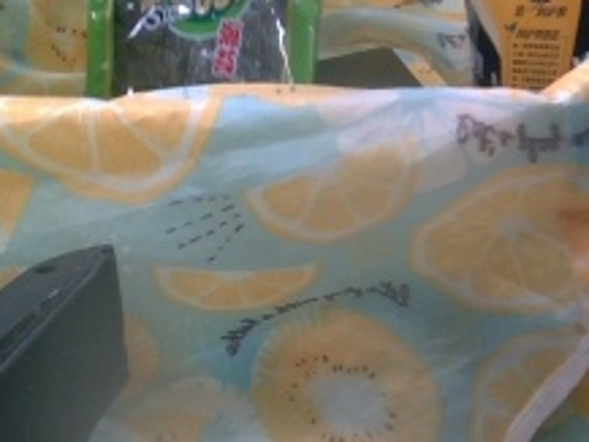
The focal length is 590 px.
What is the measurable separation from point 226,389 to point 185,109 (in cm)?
6.1

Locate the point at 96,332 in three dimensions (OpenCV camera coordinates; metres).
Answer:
(-0.027, 0.015, 0.083)

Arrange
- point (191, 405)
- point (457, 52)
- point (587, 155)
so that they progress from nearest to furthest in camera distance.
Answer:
1. point (587, 155)
2. point (191, 405)
3. point (457, 52)

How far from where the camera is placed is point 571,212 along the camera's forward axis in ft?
0.381

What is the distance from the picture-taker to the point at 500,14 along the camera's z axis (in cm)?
18.7

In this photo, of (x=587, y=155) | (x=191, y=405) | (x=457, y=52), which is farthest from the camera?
(x=457, y=52)

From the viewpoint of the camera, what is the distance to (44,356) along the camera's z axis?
70 mm

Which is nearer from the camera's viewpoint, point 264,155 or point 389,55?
point 264,155

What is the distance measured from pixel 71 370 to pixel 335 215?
0.175 ft

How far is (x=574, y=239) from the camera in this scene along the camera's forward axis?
0.393ft

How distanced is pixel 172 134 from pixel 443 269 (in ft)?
0.191

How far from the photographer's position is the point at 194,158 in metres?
0.112

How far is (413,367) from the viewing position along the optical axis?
12.6 cm

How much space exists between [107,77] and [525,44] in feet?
0.550

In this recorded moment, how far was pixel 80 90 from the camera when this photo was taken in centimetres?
25.9

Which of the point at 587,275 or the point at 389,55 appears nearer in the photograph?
the point at 587,275

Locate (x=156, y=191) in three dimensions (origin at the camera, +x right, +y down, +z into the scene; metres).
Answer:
(-0.026, -0.006, 0.115)

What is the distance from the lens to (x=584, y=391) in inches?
6.21

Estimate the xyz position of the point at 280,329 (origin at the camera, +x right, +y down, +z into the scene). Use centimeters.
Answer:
(-0.3, 2.3, 12.4)

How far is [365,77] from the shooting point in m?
0.258

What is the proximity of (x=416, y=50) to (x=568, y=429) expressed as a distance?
166 millimetres

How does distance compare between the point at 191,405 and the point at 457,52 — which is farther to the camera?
the point at 457,52
